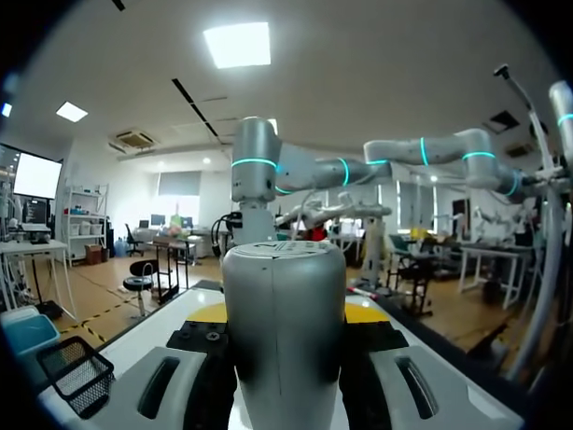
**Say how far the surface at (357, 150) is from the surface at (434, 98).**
Roughly 2.27 metres.

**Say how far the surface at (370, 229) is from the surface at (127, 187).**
Roughly 5.65 metres.

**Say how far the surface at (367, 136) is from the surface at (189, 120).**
Roughly 3.11 metres.

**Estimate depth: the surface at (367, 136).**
Roughly 3.21 metres.

